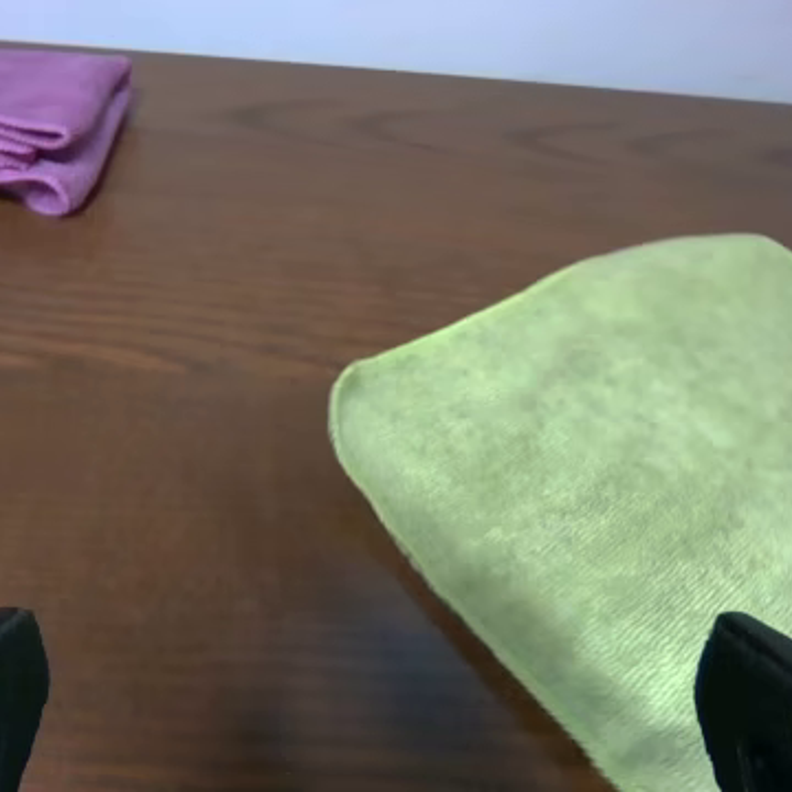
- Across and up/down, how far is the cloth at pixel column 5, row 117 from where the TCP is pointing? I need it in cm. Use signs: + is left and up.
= +18.6, +4.1
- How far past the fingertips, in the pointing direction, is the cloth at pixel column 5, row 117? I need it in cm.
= 32.1
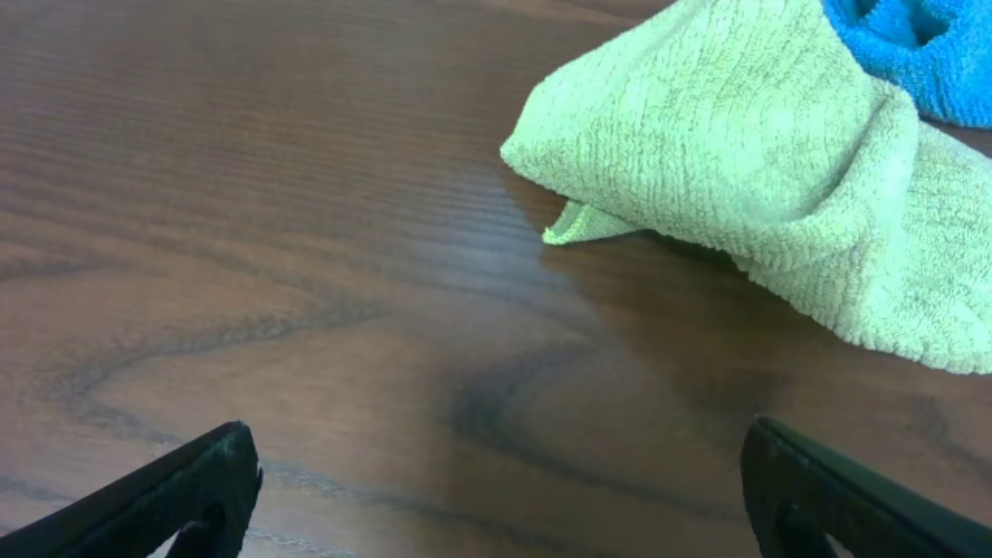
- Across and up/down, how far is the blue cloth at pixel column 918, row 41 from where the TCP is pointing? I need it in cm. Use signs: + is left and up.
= -20.7, +7.5
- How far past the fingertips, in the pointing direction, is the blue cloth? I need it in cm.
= 19.9
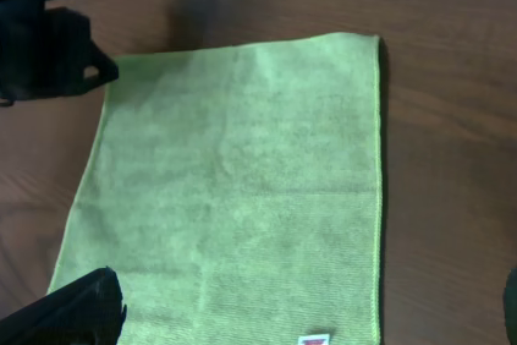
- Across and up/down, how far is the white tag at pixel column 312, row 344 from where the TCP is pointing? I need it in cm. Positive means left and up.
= -0.3, -17.3
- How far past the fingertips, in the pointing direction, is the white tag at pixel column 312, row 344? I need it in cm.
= 13.1
